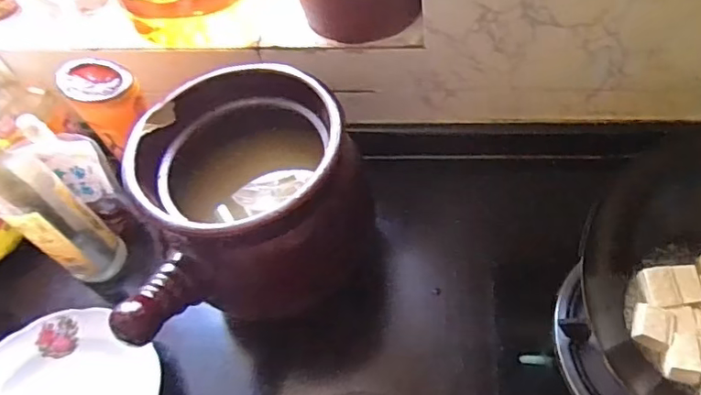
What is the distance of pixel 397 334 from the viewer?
26.38 inches

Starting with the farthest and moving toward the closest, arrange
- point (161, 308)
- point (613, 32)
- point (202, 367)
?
point (202, 367) → point (613, 32) → point (161, 308)

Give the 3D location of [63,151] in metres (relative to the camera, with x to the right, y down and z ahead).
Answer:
(-0.293, -0.051, 0.639)

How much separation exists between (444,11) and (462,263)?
0.284 m

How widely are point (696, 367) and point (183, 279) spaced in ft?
1.504

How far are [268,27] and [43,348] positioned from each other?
0.414m

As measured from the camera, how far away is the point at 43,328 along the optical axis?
0.659 metres

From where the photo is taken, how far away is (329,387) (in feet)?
2.003

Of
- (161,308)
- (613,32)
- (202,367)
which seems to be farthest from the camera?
(202,367)

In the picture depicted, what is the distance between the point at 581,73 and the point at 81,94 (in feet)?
1.708

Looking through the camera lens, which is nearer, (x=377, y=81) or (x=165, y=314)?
(x=165, y=314)

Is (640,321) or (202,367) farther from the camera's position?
(202,367)

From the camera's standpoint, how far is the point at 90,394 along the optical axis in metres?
0.637

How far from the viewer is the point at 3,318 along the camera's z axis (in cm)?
72.5

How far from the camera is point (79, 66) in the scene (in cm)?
58.9

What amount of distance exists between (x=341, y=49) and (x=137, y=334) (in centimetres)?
34.7

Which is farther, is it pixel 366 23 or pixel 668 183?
pixel 366 23

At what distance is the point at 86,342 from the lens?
657 mm

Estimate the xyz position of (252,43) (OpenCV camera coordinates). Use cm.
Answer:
(-10.7, -17.5, 64.5)

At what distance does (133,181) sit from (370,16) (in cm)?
28.3

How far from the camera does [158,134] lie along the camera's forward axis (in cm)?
55.3

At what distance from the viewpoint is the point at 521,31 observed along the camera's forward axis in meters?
0.567

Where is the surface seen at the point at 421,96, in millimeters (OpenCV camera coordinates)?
(89, -123, 668)
